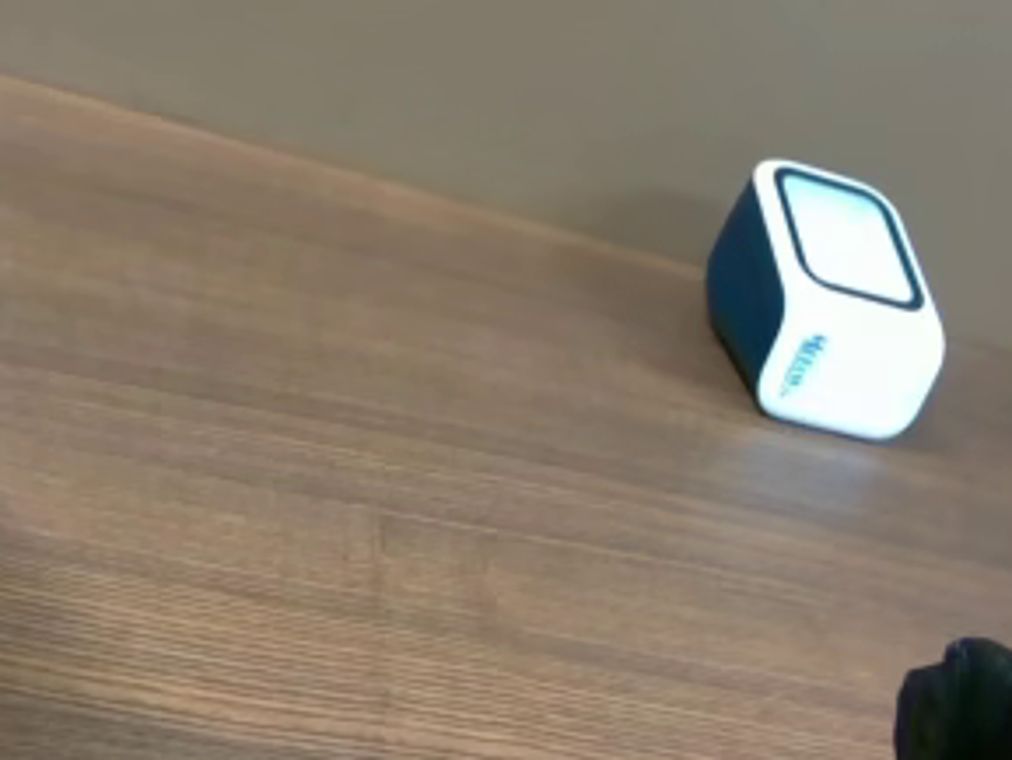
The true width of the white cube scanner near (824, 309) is 0.11 meters.
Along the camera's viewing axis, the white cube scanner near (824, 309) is 0.52 meters out.
